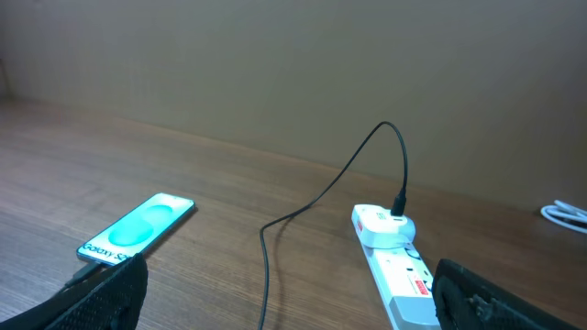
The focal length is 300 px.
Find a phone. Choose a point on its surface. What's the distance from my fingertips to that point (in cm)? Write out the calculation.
Where the fingertips would meet: pixel (290, 273), depth ~ 9.5 cm
Phone: pixel (125, 239), depth ~ 35.4 cm
Ahead = object depth - fingertip depth = 35.4 - 9.5 = 25.9 cm
Right of the fingertips ~ -19.8 cm
Down from the fingertips ~ 5.6 cm
Total distance = sqrt(ahead**2 + right**2 + down**2) = sqrt(25.9**2 + (-19.8)**2 + 5.6**2) = 33.1 cm
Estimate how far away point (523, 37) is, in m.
0.467
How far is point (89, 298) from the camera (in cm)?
6.8
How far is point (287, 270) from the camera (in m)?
0.352
